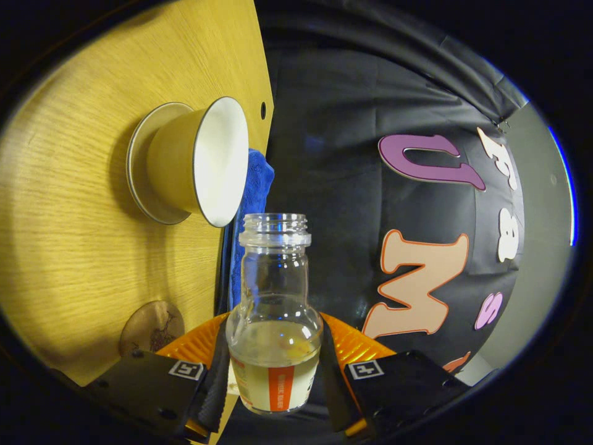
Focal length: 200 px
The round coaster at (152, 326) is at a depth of 13.1 cm.
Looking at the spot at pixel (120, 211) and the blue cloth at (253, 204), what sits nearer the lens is the spot at pixel (120, 211).
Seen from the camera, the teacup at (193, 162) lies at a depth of 9.3 cm.
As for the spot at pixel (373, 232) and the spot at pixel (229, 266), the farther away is the spot at pixel (373, 232).
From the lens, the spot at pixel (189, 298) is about 21.8 cm away.
